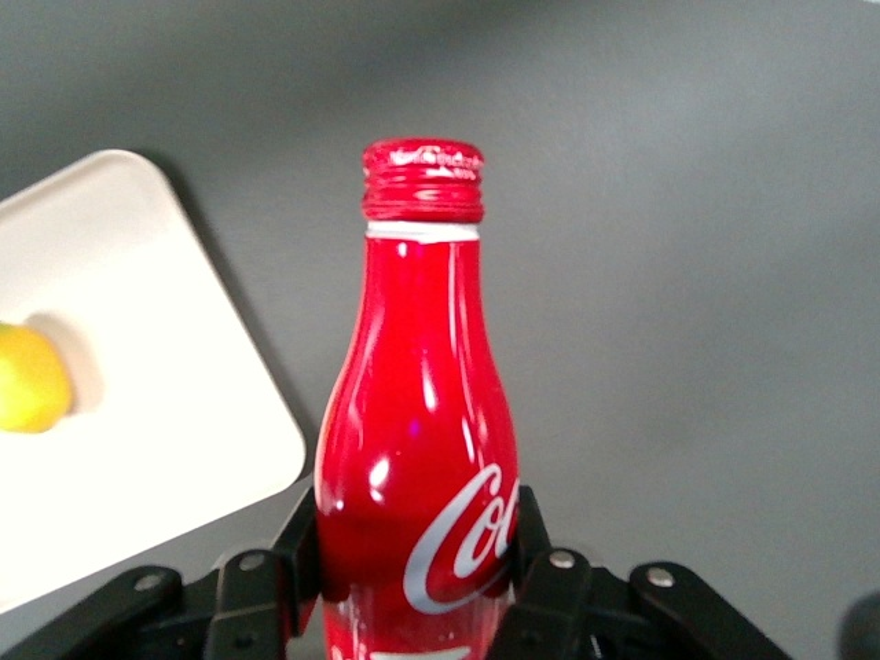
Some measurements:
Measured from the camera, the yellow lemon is 14 inches away.
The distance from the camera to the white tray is 16 inches.
